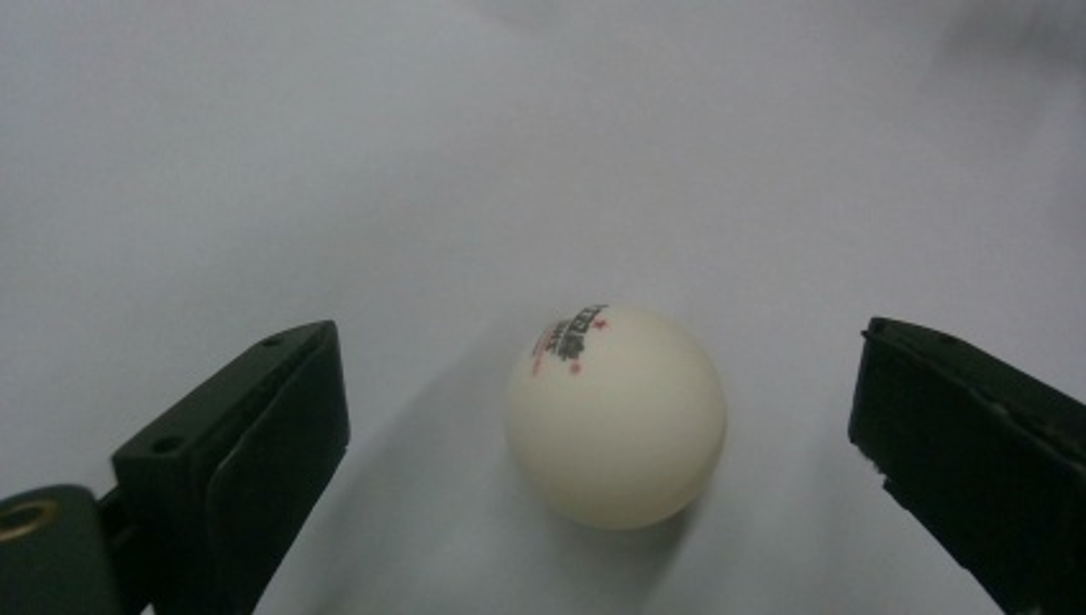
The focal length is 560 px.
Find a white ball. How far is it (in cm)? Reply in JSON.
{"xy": [615, 418], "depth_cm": 8.7}
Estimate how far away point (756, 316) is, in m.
0.148
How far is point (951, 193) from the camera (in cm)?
19.0
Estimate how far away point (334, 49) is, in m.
0.186
